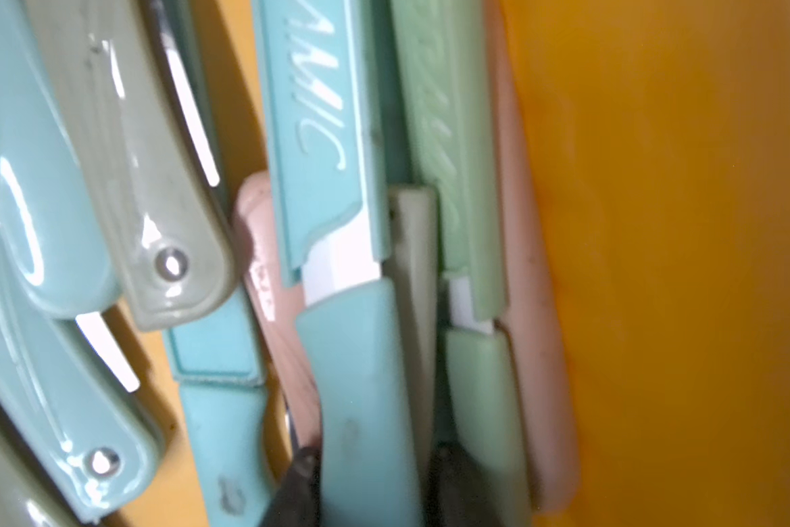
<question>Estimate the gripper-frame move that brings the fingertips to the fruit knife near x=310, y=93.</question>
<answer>Left by 0.9 centimeters, then up by 7.2 centimeters, then forward by 0.9 centimeters</answer>
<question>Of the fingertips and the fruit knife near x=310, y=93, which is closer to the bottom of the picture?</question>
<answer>The fingertips</answer>
